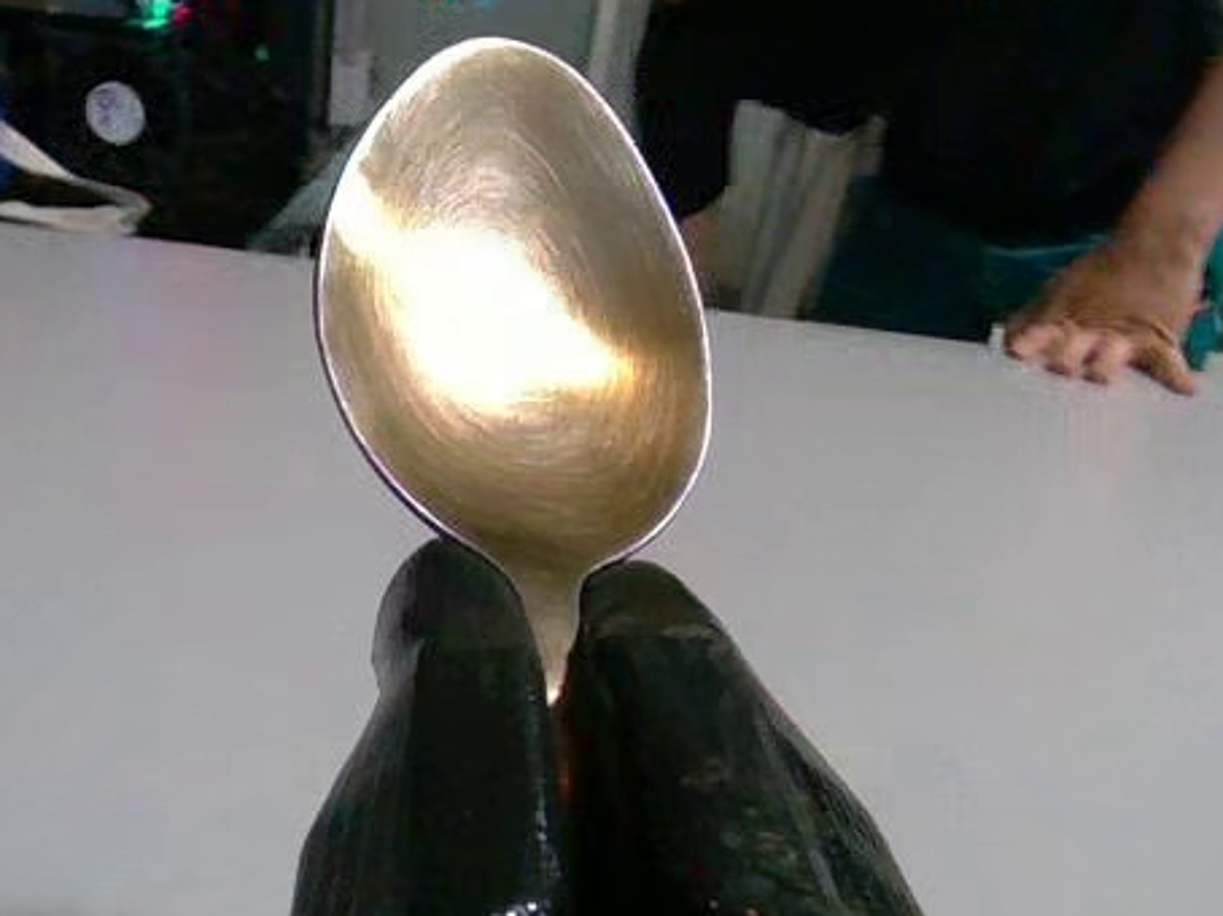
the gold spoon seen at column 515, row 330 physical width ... 5 centimetres
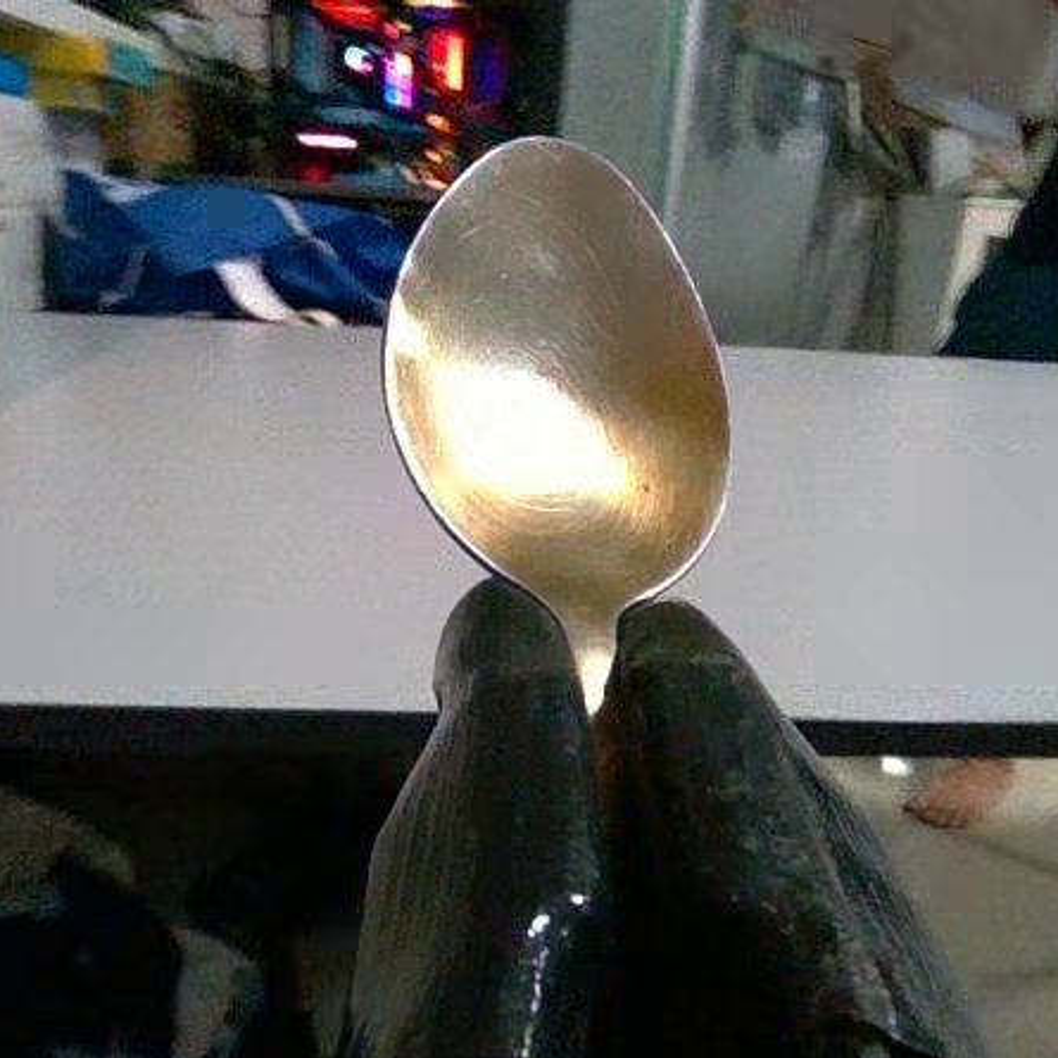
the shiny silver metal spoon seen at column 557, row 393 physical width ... 5 centimetres
